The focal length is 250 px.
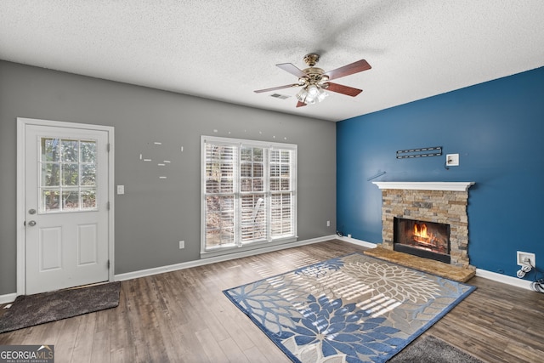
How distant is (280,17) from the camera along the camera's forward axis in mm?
2211

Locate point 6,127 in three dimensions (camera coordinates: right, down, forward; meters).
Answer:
(-3.14, -0.64, 2.99)

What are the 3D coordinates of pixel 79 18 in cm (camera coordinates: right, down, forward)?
(-170, -144, 223)

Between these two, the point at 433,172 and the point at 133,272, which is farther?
the point at 433,172

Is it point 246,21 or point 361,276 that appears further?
point 361,276

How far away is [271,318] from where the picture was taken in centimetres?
264

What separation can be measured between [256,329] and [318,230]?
3589 millimetres

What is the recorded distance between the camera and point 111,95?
358cm

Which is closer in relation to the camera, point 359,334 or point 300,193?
point 359,334

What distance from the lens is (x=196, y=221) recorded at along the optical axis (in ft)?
13.9

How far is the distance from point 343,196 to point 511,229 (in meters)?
2.99

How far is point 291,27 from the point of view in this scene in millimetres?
2352

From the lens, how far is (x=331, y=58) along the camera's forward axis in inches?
116

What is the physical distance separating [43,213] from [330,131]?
5416mm

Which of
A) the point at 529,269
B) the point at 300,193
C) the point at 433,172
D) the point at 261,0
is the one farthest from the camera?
the point at 300,193

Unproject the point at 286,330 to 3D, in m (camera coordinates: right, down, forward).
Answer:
(0.14, 1.43, 2.44)

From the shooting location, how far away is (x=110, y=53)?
283 cm

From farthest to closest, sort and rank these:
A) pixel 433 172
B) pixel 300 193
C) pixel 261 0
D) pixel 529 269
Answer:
pixel 300 193 > pixel 433 172 > pixel 529 269 > pixel 261 0

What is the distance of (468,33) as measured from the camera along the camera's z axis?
2432 millimetres

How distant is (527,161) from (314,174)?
3434mm

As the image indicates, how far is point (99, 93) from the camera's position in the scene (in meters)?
3.51

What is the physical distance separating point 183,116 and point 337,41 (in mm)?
2651

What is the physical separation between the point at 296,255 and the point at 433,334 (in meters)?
2.64
